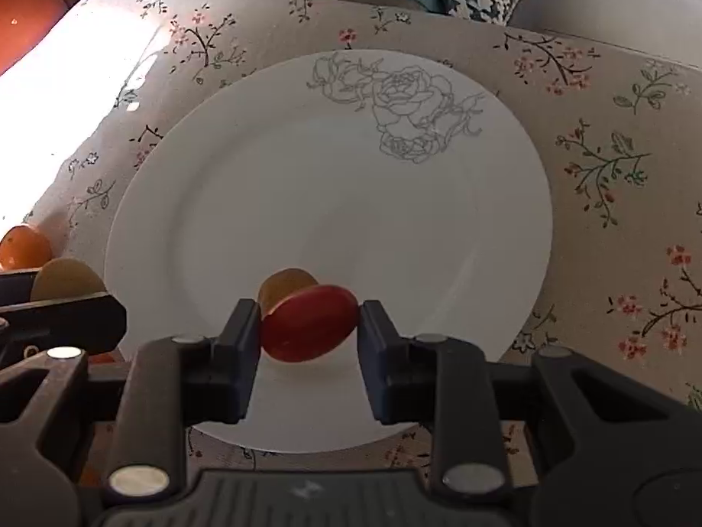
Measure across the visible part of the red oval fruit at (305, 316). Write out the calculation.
Actual span ≈ 1.7 cm
Edges: (294, 293), (324, 354)
Apparent span = √((324 − 294)² + (354 − 293)²) = 68 px
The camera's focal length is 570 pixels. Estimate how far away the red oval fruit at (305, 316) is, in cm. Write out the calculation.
Depth = focal length × actual span / apparent span = 570 × 1.7 / 68 = 14.2 cm
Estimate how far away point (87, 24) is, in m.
0.437
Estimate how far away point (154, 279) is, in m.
0.255
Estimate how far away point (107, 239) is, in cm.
29.3
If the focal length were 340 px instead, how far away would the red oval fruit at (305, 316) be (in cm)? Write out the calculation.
Depth = focal length × actual span / apparent span = 340 × 1.7 / 68 = 8.5 cm
